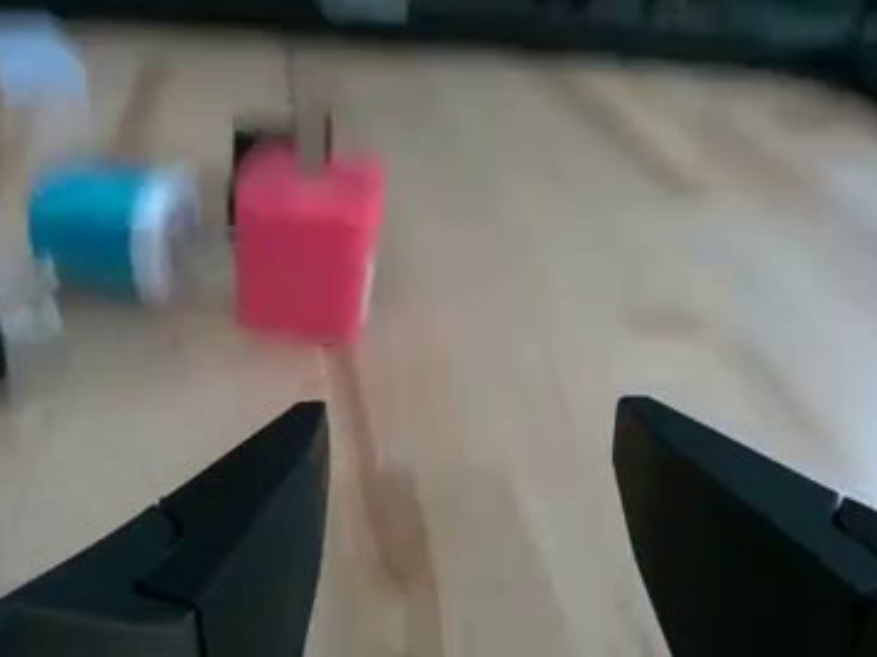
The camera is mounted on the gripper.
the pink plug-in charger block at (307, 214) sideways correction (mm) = left: 35
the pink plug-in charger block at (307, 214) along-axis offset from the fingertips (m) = 0.080
